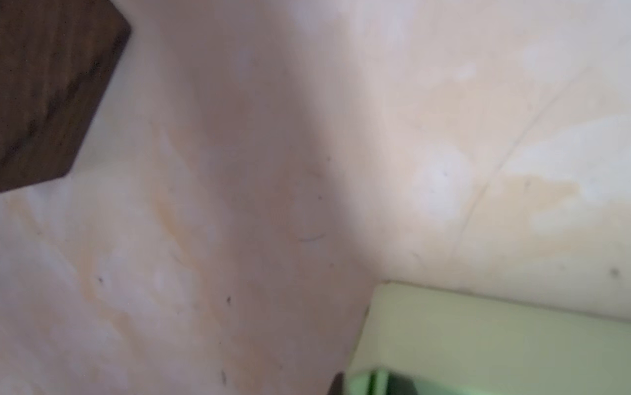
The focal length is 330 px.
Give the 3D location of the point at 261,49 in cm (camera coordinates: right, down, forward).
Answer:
(-1.2, -3.2, 8.1)

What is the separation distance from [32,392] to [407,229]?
0.233 meters

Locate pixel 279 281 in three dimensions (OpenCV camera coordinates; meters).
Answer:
(-0.010, 0.023, 0.102)

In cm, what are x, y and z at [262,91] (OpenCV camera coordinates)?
(-1.2, -2.4, 8.5)

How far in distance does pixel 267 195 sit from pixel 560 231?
0.234 feet

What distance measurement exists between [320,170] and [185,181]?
0.044 metres

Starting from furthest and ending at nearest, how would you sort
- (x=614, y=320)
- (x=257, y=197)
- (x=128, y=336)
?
(x=128, y=336), (x=257, y=197), (x=614, y=320)

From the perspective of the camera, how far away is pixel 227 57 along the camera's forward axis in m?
0.086

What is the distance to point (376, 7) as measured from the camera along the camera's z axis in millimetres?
66

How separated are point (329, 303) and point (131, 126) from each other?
7.5 centimetres

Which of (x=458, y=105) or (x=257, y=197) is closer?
(x=458, y=105)

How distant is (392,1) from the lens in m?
0.065

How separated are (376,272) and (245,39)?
0.062 metres

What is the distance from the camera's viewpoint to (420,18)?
6.3 cm

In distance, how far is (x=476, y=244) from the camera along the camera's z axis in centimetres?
7.2

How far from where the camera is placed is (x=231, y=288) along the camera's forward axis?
0.112 meters

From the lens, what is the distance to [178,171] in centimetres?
10.6

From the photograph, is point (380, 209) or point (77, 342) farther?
point (77, 342)

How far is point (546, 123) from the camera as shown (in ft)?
0.191

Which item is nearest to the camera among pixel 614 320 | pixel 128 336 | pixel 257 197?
pixel 614 320

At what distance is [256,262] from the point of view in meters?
0.104

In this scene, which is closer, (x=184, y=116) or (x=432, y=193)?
(x=432, y=193)
